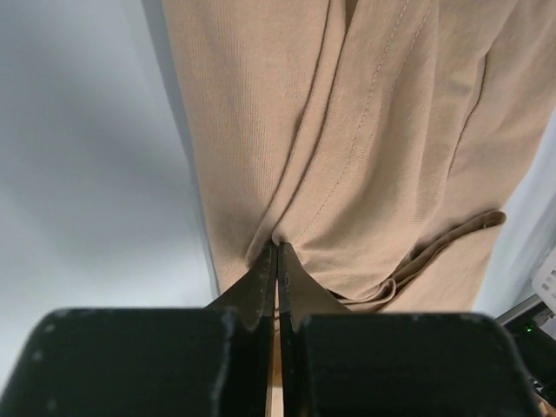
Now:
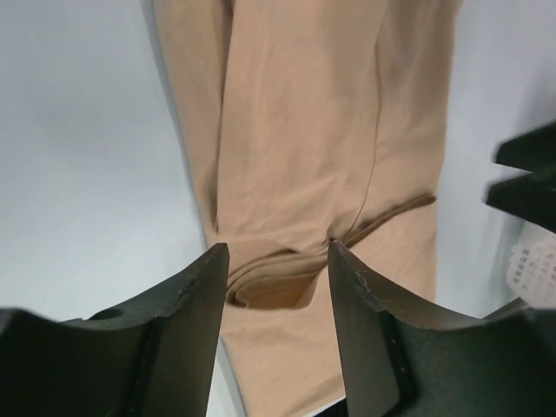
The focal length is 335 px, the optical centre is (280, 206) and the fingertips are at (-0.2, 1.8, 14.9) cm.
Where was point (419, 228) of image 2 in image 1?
[475, 251]
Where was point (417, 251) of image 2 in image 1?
[464, 274]
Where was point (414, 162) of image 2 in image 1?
[493, 174]
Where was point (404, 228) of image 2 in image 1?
[460, 252]
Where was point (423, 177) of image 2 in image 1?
[496, 191]
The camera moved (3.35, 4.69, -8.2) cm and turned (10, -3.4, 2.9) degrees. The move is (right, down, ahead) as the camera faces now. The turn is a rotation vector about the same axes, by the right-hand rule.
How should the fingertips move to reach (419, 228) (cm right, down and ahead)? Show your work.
Same point in image 1: (475, 251)
Lens distortion: small
Corrected for the turn = (475, 251) rotated by (-10, 3.4, -2.9) degrees = (515, 304)
Parallax in x = 515 - 419 = 96 px
Pixels from centre = 515 - 280 = 235 px
Depth = (focal length · move right - pixels from centre · move ahead) / parallax = (335 · 3.35 - 235 · (-8.2)) / 96 = (1122.25 - (-1927)) / 96 = 3049.25 / 96 = 31.8 cm
Right of the camera = (x - centre x) · depth / focal length = (419 - 280) · 31.8 / 335 = 13.2 cm
Down from the camera = (y - centre y) · depth / focal length = (228 - 206) · 31.8 / 335 = 2.1 cm
Offset = (right, down, depth) - fingertips = (13.2, 2.1, 31.8) - (-0.2, 1.8, 14.9) = (13.4, 0.3, 16.9) cm
Is that point where the fingertips would close? no
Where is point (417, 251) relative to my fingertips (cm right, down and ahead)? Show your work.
Same point in image 1: (464, 274)
Lens distortion: small
Corrected for the turn = (464, 274) rotated by (-10, 3.4, -2.9) degrees = (506, 331)
Parallax in x = 506 - 417 = 89 px
Pixels from centre = 506 - 280 = 226 px
Depth = (focal length · move right - pixels from centre · move ahead) / parallax = (335 · 3.35 - 226 · (-8.2)) / 89 = (1122.25 - (-1853.2)) / 89 = 2975.45 / 89 = 33.4 cm
Right of the camera = (x - centre x) · depth / focal length = (417 - 280) · 33.4 / 335 = 13.7 cm
Down from the camera = (y - centre y) · depth / focal length = (251 - 206) · 33.4 / 335 = 4.5 cm
Offset = (right, down, depth) - fingertips = (13.7, 4.5, 33.4) - (-0.2, 1.8, 14.9) = (13.9, 2.7, 18.5) cm
Is that point where the fingertips would close? no
